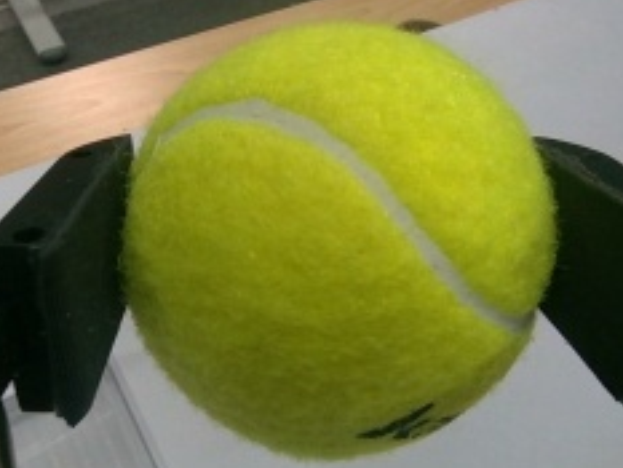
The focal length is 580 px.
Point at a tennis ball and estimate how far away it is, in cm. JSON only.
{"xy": [340, 228], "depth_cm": 7.5}
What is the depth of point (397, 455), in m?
0.234
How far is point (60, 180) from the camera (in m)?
0.092
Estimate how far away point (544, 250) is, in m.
0.090
